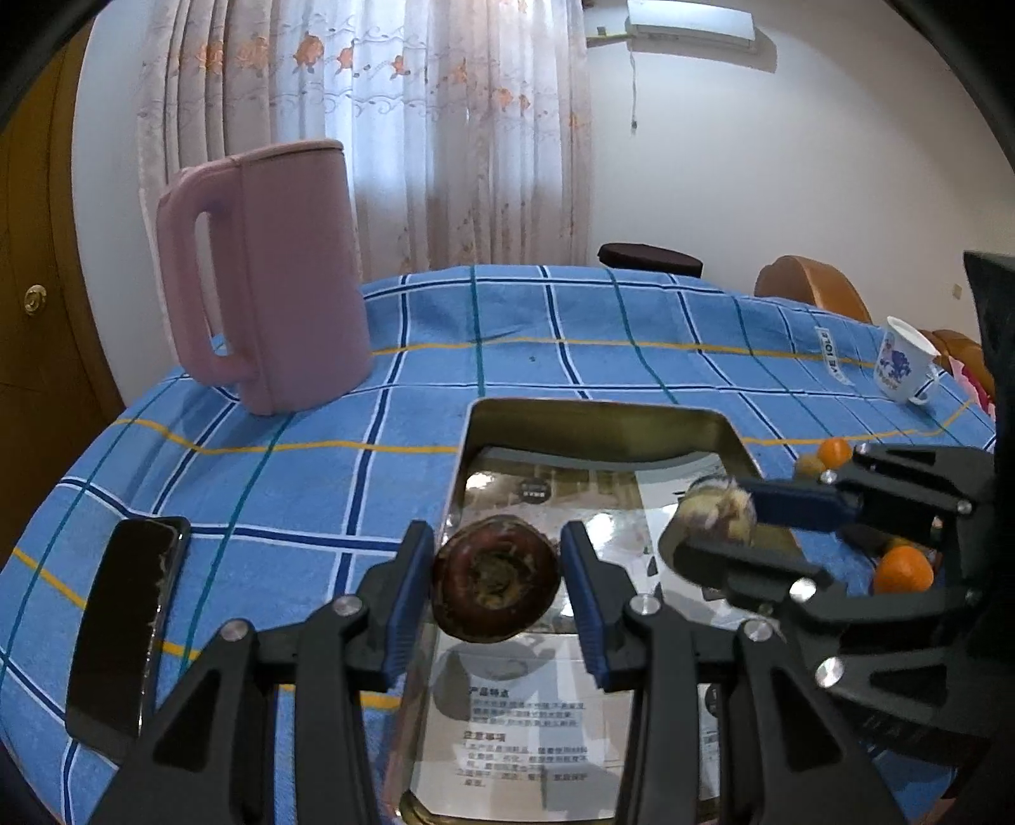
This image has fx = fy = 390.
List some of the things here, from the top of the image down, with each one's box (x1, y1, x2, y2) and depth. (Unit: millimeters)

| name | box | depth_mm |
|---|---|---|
| pink plastic pitcher | [157, 140, 372, 414] | 256 |
| dark round stool | [598, 243, 703, 278] | 1824 |
| rectangular metal tray | [382, 399, 801, 825] | 218 |

